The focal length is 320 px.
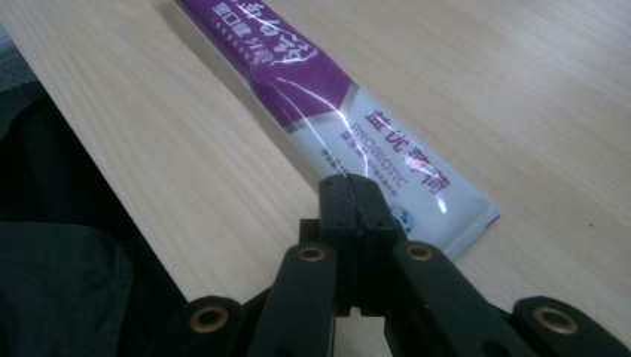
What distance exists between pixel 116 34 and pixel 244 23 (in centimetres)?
8.5

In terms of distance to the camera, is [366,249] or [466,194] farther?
[466,194]

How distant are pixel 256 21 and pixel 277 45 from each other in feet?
0.046

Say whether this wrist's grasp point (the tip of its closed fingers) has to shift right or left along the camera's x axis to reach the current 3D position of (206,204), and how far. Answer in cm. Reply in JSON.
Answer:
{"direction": "left", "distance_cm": 5.0}

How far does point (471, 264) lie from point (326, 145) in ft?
0.224

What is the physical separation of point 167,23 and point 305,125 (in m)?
0.110

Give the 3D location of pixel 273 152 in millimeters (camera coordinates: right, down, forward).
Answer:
(-17, -11, 133)

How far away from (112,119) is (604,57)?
238 millimetres

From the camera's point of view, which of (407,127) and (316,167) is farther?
(407,127)

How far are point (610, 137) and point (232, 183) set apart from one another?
164 mm

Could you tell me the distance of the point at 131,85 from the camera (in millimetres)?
151

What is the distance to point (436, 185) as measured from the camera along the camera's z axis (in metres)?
0.115

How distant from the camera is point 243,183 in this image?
127mm

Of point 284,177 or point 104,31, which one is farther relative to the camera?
point 104,31

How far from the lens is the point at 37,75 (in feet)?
0.508

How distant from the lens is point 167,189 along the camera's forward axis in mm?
127

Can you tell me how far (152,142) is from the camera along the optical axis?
136 mm

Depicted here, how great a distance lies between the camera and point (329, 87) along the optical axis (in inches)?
4.85

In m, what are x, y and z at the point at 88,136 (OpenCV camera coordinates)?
(-0.097, -0.018, 0.138)

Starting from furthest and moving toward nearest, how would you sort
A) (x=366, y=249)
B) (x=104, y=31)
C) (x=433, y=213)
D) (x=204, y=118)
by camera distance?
(x=104, y=31)
(x=204, y=118)
(x=433, y=213)
(x=366, y=249)

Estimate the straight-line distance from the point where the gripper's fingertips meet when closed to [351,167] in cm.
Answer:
1.1

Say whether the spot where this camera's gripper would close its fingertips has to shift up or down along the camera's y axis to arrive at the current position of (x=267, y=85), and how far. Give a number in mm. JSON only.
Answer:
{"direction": "up", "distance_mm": 43}

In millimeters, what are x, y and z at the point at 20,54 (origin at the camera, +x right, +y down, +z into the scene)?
(-151, -64, 165)

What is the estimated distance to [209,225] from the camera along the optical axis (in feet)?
0.395

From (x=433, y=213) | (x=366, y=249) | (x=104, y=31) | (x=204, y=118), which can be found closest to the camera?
(x=366, y=249)

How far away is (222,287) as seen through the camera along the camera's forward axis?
0.366ft

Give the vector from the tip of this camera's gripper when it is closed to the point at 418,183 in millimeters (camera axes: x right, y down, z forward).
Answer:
(28, -5, 2)
